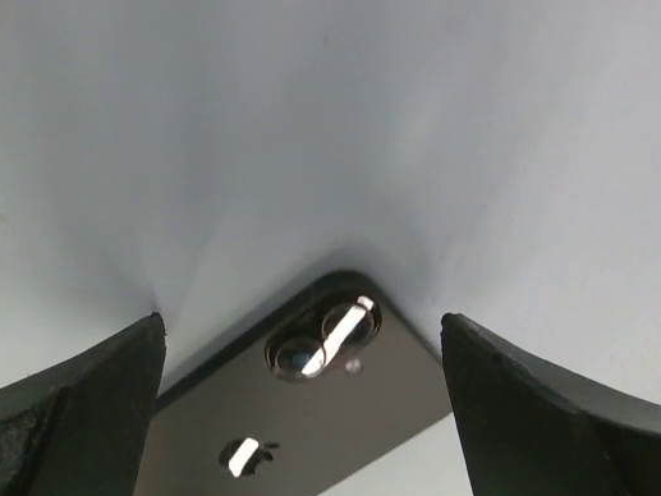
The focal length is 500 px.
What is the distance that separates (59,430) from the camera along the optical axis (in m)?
0.084

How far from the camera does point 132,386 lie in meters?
0.119

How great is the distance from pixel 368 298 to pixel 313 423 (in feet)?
0.173

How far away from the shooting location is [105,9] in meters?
0.107

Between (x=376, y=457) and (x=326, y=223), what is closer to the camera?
(x=326, y=223)

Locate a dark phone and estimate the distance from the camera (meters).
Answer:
(290, 419), 0.165 meters

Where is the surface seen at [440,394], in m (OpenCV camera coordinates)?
(0.038, 0.050, 0.171)

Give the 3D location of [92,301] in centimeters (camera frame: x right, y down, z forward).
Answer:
(-6.7, 1.5, 13.7)

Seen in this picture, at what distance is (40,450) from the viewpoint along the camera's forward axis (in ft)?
0.254

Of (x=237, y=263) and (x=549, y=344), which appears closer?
(x=237, y=263)

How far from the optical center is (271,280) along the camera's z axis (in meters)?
0.143

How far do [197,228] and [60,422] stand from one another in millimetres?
61

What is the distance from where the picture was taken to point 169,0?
0.109 m

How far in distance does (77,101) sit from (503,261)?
12.2cm

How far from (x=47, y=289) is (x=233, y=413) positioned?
0.223ft

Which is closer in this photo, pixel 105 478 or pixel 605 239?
pixel 105 478

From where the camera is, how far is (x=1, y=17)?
0.345 feet

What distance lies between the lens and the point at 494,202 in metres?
0.142
